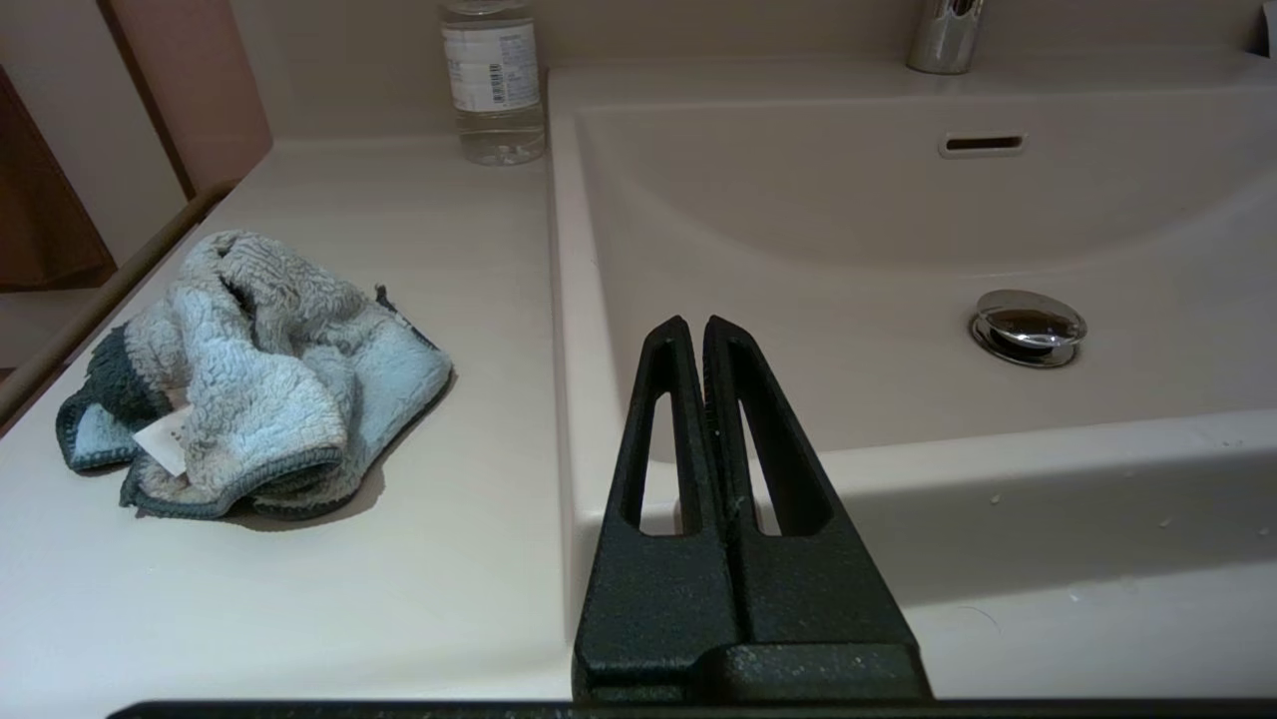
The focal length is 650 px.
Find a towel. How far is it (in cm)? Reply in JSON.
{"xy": [249, 379], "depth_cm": 20.9}
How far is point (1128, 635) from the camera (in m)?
0.189
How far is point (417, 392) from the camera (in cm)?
26.1
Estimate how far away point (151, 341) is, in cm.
23.0
